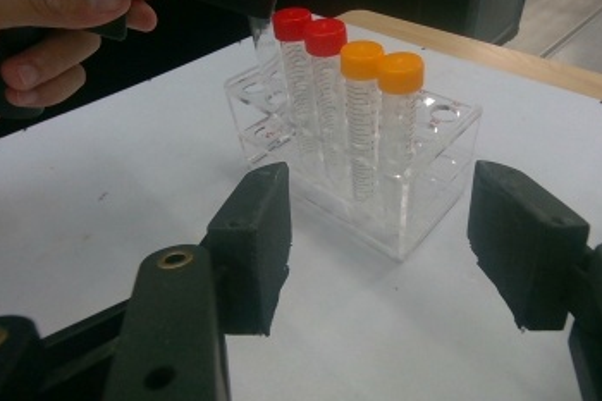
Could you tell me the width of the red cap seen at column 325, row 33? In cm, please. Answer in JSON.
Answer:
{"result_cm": 2.0}
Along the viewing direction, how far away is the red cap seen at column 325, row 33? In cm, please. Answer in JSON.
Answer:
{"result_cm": 17.6}
